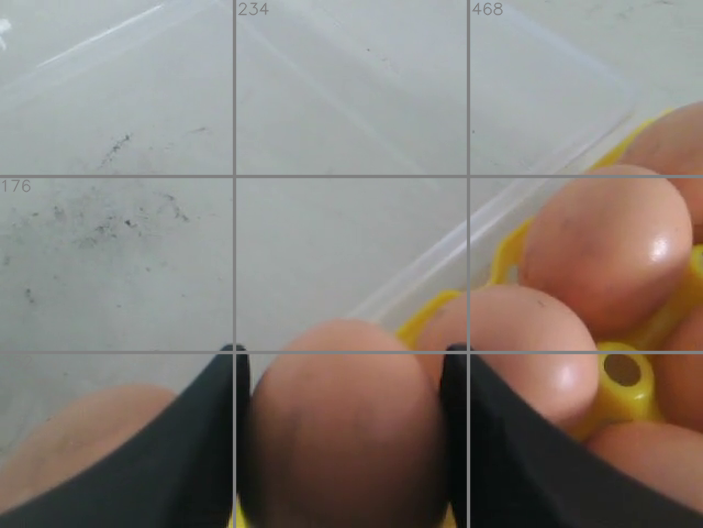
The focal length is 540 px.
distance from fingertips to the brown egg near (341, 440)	0.033 meters
